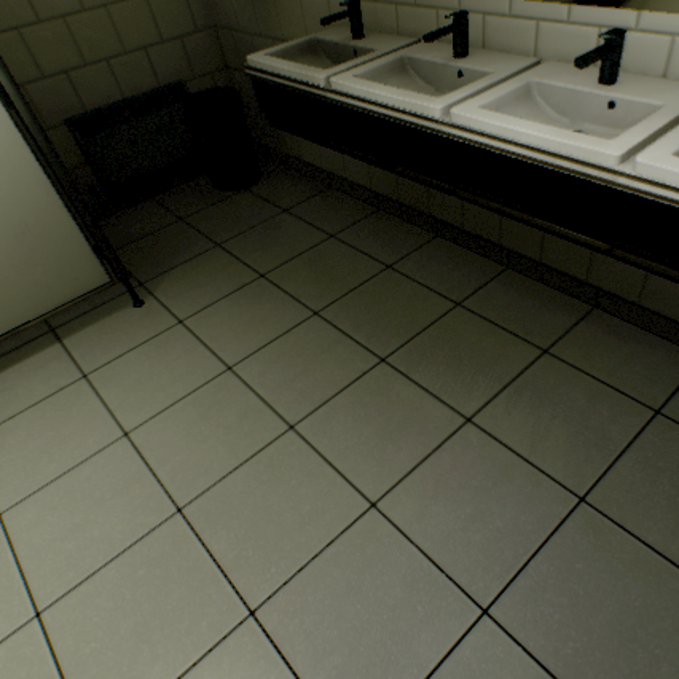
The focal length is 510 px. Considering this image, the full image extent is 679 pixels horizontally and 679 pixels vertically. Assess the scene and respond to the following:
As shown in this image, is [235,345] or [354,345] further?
[235,345]

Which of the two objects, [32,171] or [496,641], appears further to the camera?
[32,171]

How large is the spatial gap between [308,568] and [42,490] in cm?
115

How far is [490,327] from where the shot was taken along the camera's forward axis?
90.0 inches

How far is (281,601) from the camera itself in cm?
158

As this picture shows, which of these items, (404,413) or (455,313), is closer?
(404,413)

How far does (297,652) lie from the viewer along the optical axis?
146 cm

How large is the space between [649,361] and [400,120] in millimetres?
1370

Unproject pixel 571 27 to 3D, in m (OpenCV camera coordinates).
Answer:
(0.81, -1.08, 1.74)

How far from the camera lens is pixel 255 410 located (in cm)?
219

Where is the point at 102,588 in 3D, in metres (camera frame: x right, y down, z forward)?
(-0.76, 0.82, 1.74)

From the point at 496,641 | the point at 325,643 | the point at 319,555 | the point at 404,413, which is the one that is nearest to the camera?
the point at 496,641

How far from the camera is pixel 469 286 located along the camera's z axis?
2.53 metres

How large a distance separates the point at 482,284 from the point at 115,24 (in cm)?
272

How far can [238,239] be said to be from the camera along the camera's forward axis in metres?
3.26

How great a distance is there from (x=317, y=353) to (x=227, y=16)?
2501mm

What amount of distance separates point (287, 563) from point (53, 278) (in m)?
1.80

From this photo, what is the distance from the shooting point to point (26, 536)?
195 cm

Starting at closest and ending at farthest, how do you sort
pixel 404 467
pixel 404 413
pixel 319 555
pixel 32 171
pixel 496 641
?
1. pixel 496 641
2. pixel 319 555
3. pixel 404 467
4. pixel 404 413
5. pixel 32 171

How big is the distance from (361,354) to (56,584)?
1385mm

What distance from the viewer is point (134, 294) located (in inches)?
113

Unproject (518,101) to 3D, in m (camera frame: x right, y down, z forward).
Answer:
(0.62, -0.81, 1.72)

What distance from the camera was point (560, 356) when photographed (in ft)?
6.82
